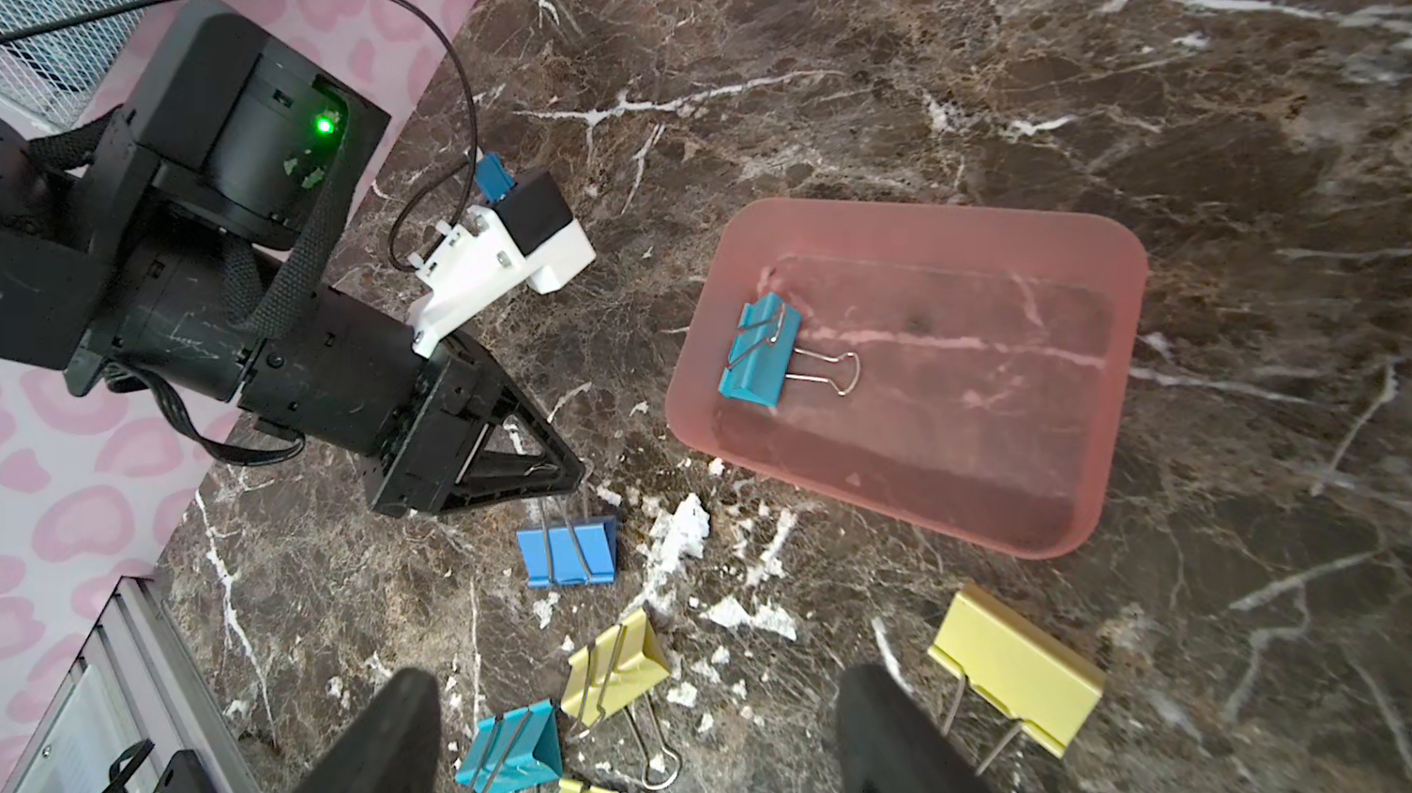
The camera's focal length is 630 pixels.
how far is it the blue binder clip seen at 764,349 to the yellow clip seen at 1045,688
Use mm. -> 173 millimeters
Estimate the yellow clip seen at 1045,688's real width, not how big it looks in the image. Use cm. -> 3.4 centimeters
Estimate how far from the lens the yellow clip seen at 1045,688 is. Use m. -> 0.225 meters
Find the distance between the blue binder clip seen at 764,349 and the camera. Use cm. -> 33.1 centimeters
